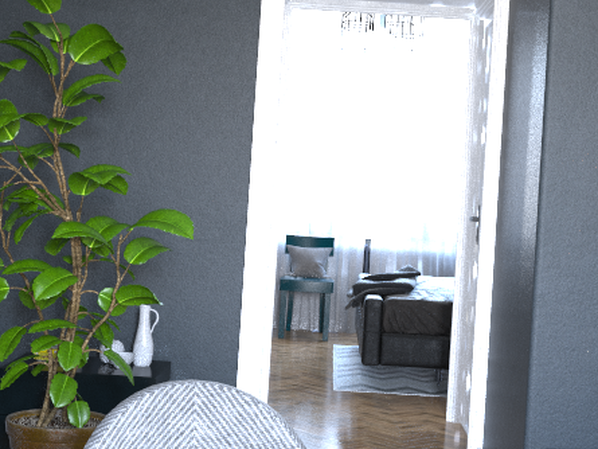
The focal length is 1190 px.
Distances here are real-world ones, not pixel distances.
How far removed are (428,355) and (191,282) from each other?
2.19 metres

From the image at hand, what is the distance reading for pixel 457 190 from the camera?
9.94 meters

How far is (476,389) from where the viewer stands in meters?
5.47

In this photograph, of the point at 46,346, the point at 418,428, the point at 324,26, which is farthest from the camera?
the point at 324,26

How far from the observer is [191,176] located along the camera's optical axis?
18.0 ft

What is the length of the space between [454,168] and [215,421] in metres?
7.70

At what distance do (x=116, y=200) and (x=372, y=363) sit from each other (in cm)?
235

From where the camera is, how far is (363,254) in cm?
1007

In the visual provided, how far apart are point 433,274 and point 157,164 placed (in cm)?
490

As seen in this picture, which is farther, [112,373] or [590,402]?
[112,373]

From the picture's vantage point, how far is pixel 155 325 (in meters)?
5.53

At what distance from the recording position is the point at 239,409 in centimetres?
243

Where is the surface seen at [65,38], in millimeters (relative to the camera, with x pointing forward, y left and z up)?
(4559, 890, 711)

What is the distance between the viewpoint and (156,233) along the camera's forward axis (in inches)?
217

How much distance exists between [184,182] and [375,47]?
4.83 m

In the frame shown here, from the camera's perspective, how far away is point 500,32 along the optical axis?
540 centimetres

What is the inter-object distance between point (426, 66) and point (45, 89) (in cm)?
505

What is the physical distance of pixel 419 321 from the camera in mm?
7336

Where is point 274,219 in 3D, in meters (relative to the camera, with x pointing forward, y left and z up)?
(6.42, 0.13, 0.03)

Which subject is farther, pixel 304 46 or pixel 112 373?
pixel 304 46

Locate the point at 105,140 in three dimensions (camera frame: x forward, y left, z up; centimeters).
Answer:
(551, 89, 39)

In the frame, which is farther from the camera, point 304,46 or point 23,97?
point 304,46

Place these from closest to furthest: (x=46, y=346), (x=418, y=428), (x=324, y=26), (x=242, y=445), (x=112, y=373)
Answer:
(x=242, y=445) < (x=46, y=346) < (x=112, y=373) < (x=418, y=428) < (x=324, y=26)
